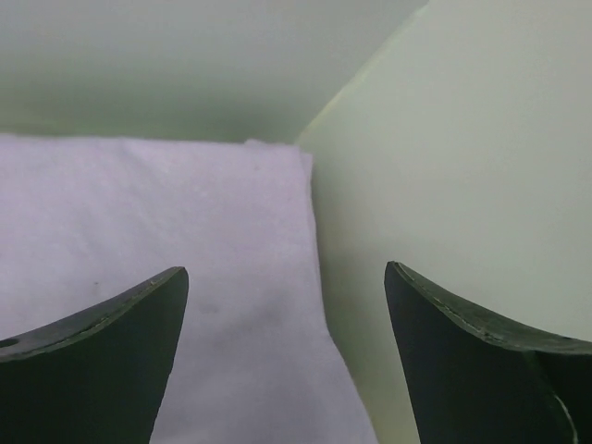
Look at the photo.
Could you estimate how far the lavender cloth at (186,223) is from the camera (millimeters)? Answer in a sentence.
The lavender cloth at (186,223) sits about 242 millimeters away.

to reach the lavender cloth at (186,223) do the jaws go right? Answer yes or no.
No

